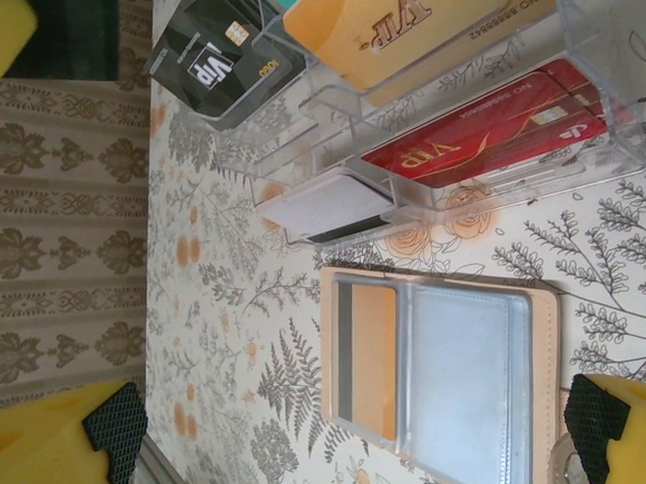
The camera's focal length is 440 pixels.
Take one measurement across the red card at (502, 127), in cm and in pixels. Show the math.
Actual size ≈ 8.2 cm
Endpoints: (395, 172), (575, 98)
Size in pixels = √((575 − 395)² + (172 − 98)²) = 195 px
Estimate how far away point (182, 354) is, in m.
0.52
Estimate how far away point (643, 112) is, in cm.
15.8
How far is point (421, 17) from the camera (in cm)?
15.1
